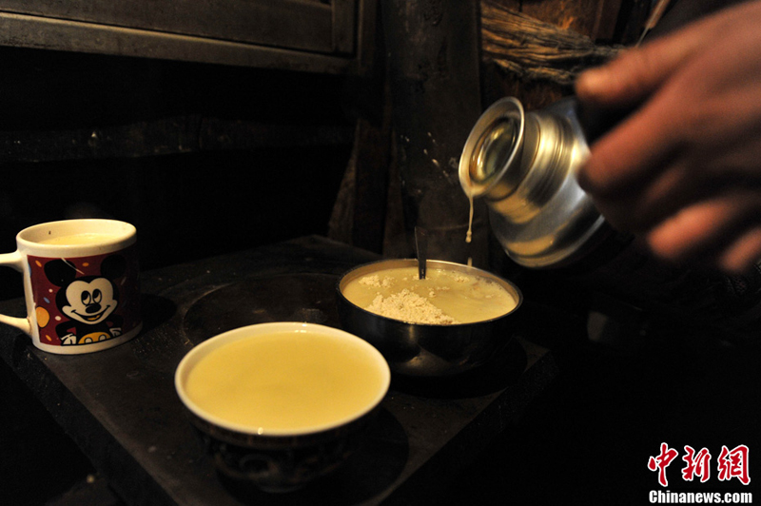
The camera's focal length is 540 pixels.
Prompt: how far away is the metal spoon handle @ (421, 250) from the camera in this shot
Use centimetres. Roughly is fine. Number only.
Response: 50

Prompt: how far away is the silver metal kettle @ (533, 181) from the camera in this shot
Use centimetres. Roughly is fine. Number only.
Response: 42

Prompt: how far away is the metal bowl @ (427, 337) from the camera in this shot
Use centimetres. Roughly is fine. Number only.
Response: 37

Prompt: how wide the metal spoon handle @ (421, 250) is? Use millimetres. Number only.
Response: 10

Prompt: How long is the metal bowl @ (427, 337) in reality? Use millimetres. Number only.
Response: 120

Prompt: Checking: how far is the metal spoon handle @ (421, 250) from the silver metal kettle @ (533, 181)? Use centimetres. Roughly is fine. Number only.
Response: 12

